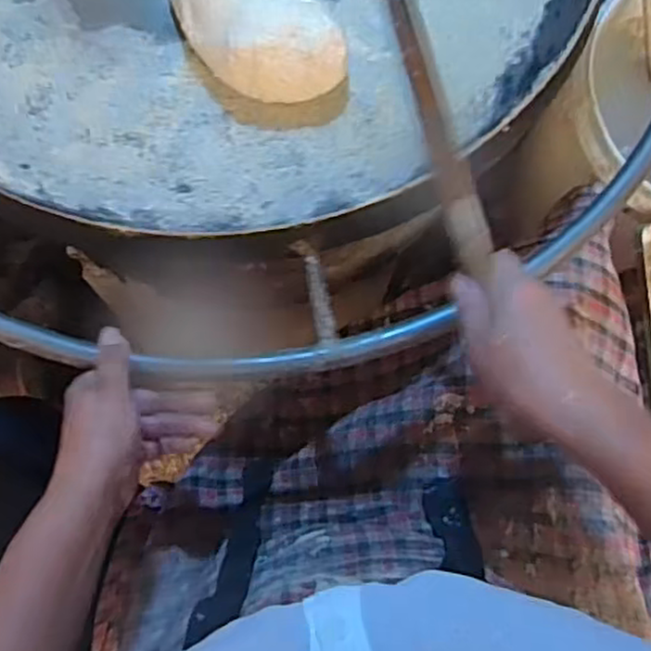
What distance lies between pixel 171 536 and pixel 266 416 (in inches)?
5.73

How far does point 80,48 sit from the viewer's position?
1.652 feet

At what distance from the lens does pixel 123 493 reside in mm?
439

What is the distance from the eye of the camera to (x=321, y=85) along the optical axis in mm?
477

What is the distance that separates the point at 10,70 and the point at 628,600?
58.2 centimetres

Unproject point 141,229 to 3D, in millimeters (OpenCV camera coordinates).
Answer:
(-129, -67, 485)

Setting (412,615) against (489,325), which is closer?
(412,615)

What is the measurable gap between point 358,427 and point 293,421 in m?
0.093

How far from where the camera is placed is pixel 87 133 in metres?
0.491

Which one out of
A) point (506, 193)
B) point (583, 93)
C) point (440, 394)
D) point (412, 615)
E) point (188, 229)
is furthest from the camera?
point (506, 193)

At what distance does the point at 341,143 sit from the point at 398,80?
6.4 cm

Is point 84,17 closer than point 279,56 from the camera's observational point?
No

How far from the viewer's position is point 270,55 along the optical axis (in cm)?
46.3

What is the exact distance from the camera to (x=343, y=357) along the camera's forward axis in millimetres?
496

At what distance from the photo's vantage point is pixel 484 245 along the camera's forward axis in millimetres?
460

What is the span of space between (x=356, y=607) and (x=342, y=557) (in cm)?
16.4

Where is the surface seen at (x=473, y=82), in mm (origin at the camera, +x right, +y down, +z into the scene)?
(108, -178, 512)

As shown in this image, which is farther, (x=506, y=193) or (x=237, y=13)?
(x=506, y=193)

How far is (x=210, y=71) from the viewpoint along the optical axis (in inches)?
19.64

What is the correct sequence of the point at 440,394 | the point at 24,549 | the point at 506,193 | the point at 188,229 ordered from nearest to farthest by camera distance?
the point at 24,549
the point at 188,229
the point at 440,394
the point at 506,193

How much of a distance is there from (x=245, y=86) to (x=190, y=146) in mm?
57

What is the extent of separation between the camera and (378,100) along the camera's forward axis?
0.505 meters

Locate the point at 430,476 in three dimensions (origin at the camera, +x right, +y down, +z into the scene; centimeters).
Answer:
(8.8, 12.6, 58.8)
